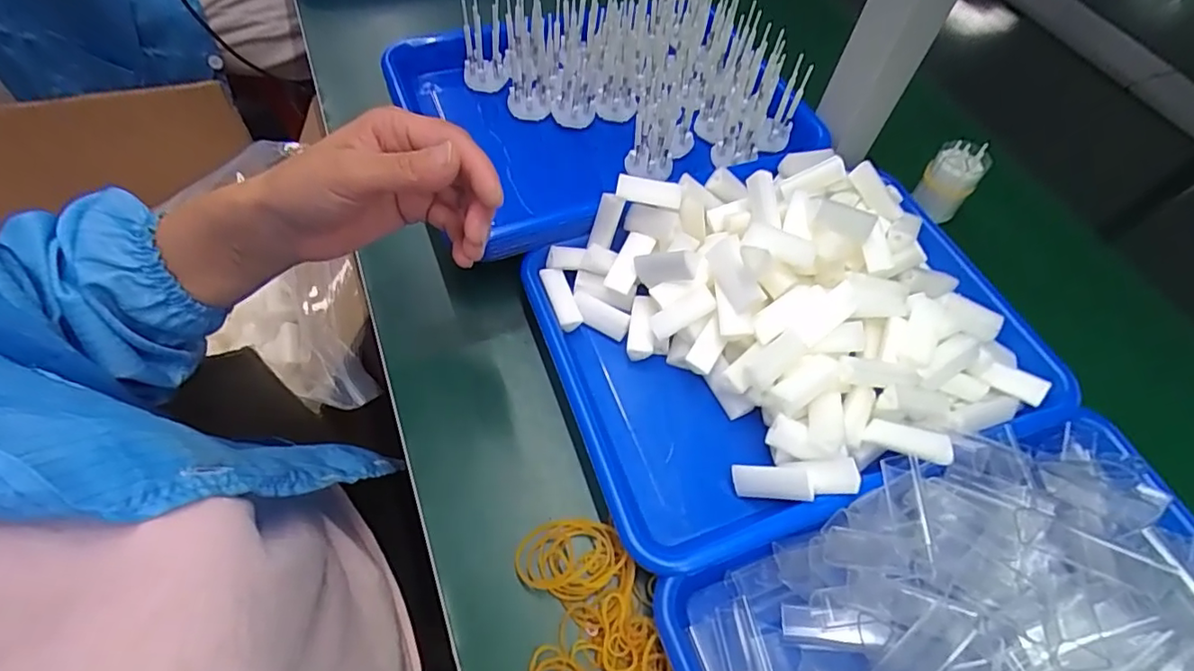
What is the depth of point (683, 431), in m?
0.347
